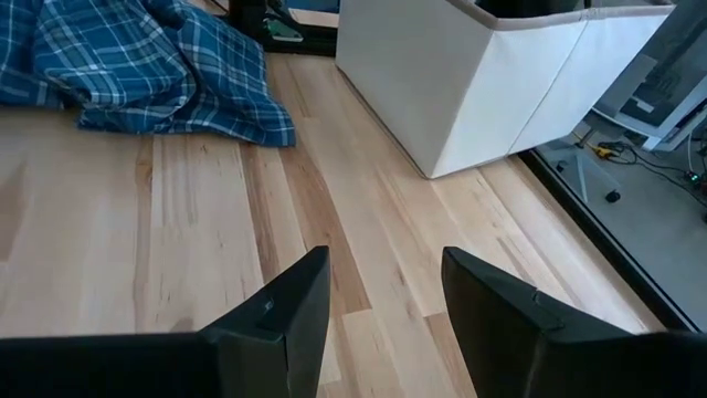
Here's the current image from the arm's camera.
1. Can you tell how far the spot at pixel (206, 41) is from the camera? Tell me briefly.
0.407 m from the camera.
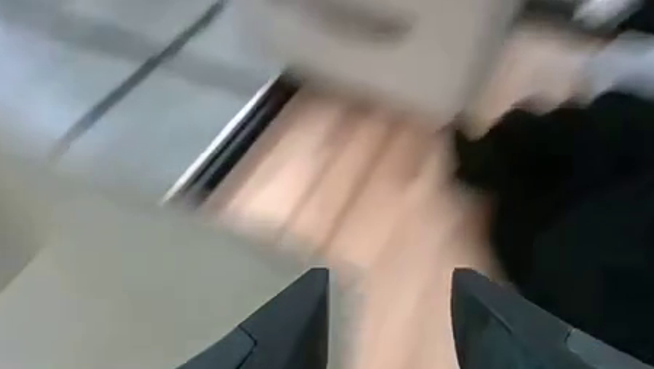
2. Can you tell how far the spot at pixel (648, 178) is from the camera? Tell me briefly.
0.371 m from the camera.
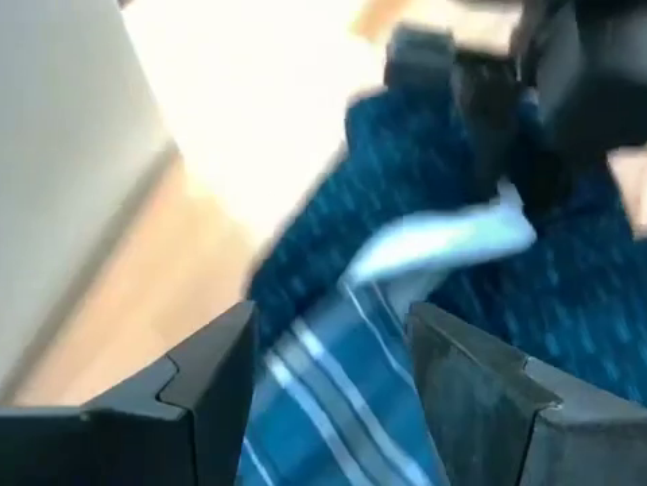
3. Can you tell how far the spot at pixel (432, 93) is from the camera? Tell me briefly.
0.247 m from the camera.
